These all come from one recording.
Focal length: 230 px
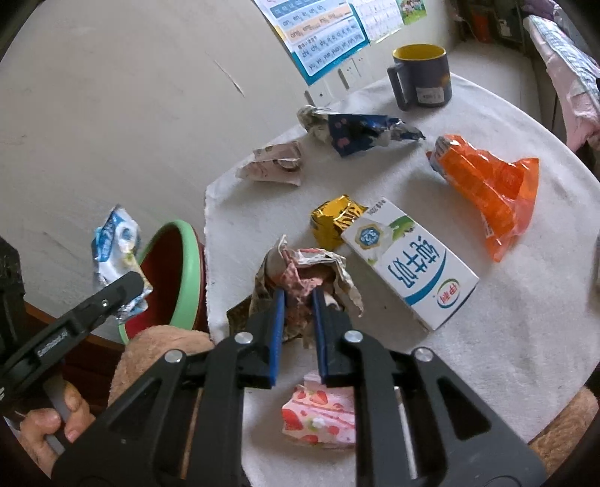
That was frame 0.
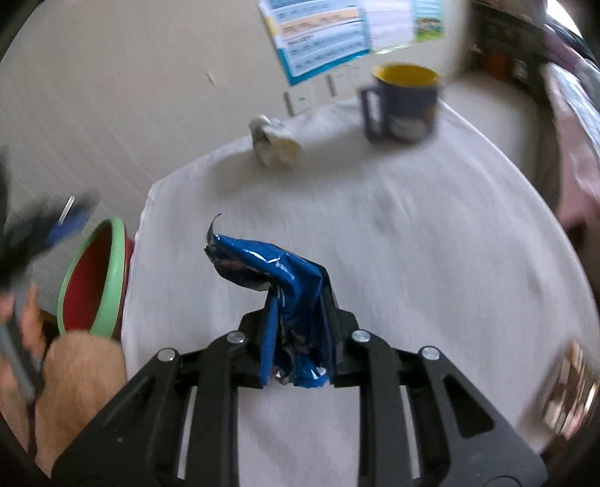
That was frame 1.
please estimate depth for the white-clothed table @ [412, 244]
18.3 centimetres

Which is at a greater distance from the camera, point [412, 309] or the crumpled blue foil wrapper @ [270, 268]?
point [412, 309]

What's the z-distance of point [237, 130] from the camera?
55.2 centimetres

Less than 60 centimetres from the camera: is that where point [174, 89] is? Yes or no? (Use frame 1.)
yes

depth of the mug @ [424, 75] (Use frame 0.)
22.0 centimetres

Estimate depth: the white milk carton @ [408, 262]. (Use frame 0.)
15.2 centimetres

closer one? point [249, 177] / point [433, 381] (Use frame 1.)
point [433, 381]

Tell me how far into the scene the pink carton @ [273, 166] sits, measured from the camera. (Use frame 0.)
30.6 centimetres

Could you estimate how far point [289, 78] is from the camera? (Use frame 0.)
54.9 centimetres

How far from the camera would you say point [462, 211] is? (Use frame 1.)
18.4 centimetres

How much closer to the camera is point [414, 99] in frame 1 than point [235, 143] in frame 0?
35.8 centimetres

